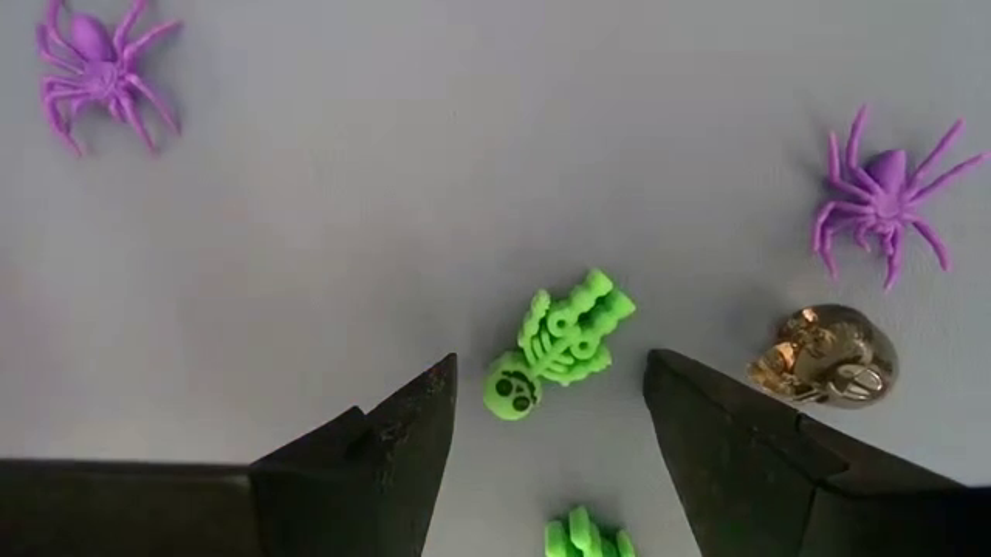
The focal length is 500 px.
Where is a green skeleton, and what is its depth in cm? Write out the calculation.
Position in the image: (562, 353)
Edges: (515, 419), (606, 276)
Size in pixels = sqrt((606 - 515)^2 + (419 - 276)^2) = 169 px
Physical size: about 3.3 cm
Depth = focal length * physical size / size in pixels = 500 * 3.3 / 169 = 9.8 cm
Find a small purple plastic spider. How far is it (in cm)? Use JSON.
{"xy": [886, 192], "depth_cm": 9.6}
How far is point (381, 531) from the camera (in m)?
0.061
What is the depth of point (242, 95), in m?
0.102
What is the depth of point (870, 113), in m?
0.098
